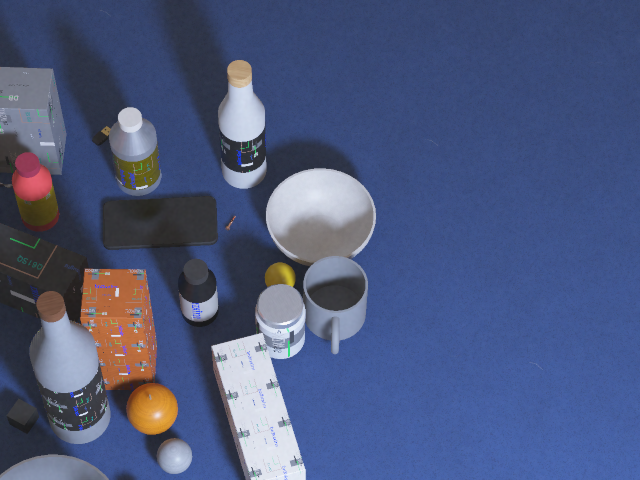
The bottle at (68,374) lies at a distance from the spot at (277,385) of about 0.27 m.
The range from the camera to the spot at (328,371) is 2.19 m.
The distance from the camera to the phone at (160,223) is 2.28 m.
